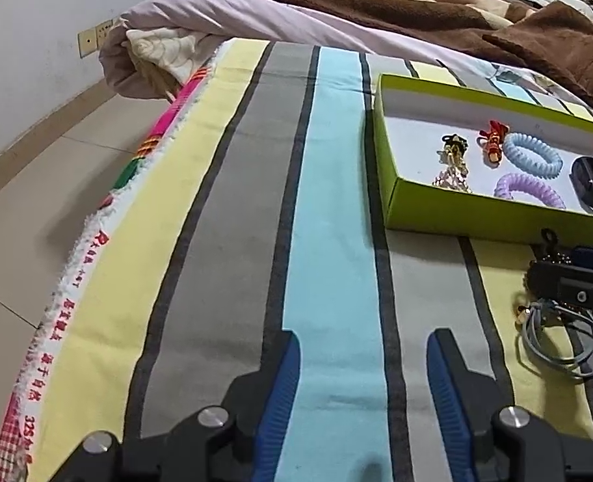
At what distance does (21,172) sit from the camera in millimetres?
1059

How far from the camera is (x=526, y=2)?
1.744m

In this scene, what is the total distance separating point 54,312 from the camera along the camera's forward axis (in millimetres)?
161

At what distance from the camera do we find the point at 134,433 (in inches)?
5.13

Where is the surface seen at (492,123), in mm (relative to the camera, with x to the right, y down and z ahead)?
(155, -96, 283)

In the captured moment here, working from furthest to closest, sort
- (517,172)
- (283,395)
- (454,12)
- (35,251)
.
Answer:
1. (35,251)
2. (454,12)
3. (517,172)
4. (283,395)

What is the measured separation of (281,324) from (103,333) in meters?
0.080

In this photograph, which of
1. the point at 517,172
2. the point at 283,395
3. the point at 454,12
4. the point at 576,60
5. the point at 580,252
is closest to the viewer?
the point at 283,395

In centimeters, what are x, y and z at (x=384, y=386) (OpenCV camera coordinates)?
(3.5, 6.0, 15.3)

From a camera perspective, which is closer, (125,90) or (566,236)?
(566,236)

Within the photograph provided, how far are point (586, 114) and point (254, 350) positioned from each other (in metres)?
0.492

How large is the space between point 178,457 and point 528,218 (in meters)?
0.211

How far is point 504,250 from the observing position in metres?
0.213

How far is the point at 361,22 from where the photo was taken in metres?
0.658

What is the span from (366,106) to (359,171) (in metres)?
0.096

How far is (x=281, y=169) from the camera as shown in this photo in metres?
0.250

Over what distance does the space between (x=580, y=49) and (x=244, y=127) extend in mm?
743

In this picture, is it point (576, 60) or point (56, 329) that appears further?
point (576, 60)

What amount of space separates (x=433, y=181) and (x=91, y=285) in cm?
21.0

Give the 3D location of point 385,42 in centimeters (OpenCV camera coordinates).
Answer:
(13.2, -31.3, 56.3)

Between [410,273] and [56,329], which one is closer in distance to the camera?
[56,329]

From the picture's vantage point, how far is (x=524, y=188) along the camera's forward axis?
0.250 meters

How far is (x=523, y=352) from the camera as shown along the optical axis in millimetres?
164
